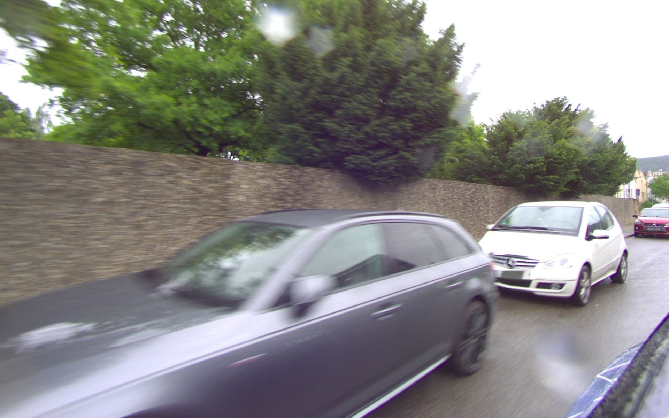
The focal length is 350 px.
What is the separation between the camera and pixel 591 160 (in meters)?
16.3

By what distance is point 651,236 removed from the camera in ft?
56.9

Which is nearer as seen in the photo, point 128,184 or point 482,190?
point 128,184

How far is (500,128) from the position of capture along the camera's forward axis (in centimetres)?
1424

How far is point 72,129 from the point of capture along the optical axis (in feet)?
40.0

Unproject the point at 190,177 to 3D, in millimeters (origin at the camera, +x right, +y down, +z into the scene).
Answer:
(-2280, -434, 5633)

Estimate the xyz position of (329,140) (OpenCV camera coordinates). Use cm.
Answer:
(0, -134, 747)

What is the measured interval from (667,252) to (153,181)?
14936 mm

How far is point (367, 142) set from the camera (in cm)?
733

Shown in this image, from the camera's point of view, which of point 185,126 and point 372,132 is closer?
point 372,132

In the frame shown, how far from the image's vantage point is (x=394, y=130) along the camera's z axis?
7135 mm

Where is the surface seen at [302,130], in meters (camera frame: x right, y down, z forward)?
(-0.69, -1.79, 8.59)

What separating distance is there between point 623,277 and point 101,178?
9.37 meters

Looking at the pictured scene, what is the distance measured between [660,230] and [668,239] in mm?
1050

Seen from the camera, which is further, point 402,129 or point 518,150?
point 518,150

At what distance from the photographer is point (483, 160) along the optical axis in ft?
46.6

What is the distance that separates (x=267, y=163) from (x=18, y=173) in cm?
356

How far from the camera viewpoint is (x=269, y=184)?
6.61m

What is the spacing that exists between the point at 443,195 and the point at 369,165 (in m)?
4.02

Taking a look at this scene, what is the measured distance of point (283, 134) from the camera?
728cm

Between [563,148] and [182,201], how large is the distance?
1393 centimetres

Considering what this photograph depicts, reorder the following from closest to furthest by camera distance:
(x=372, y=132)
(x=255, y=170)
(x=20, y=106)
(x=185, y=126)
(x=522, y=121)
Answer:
(x=255, y=170)
(x=372, y=132)
(x=185, y=126)
(x=522, y=121)
(x=20, y=106)

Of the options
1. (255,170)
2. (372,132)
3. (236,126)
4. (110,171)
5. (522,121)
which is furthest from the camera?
(522,121)
